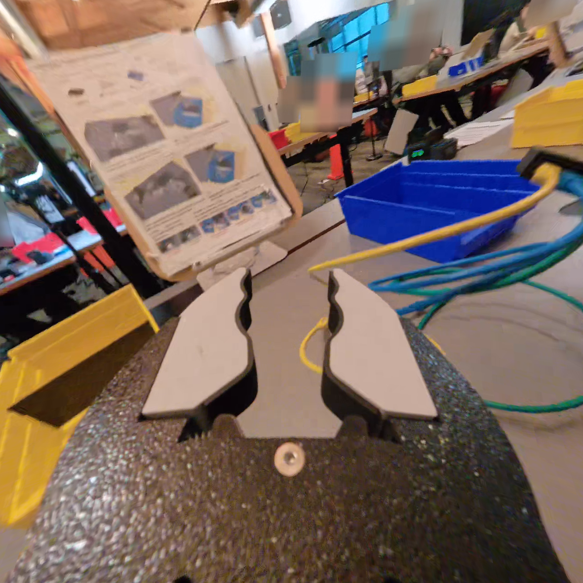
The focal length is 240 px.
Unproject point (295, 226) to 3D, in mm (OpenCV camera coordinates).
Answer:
(14, -200, 754)

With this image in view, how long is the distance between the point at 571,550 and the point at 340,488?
25.9cm

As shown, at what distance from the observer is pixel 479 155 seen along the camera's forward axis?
733mm

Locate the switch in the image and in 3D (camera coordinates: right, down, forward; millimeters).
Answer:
(542, 161), at (212, -110, 206)

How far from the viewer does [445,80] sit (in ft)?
9.283

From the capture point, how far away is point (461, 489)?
45 mm

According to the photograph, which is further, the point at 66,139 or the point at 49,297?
the point at 66,139

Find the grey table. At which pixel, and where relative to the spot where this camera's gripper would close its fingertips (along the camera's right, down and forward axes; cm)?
(504,347), offset (25.0, 7.6, 14.3)

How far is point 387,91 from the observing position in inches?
129.85

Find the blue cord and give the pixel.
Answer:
[473,265]

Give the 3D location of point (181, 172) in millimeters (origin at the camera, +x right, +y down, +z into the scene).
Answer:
(-213, -230, 474)

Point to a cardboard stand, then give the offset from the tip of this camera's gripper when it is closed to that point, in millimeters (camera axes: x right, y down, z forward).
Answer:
[164, 158], offset (-242, -243, 322)

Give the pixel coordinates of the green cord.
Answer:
(536, 409)

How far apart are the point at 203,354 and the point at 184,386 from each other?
0.011 m

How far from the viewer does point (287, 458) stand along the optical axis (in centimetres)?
5.1

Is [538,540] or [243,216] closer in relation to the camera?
[538,540]

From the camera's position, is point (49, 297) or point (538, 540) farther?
point (49, 297)

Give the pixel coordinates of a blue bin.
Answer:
(426, 205)

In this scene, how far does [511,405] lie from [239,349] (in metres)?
0.285

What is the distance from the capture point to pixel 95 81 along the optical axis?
44.8 cm

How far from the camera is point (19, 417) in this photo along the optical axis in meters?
0.331

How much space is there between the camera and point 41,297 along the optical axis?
1.596m
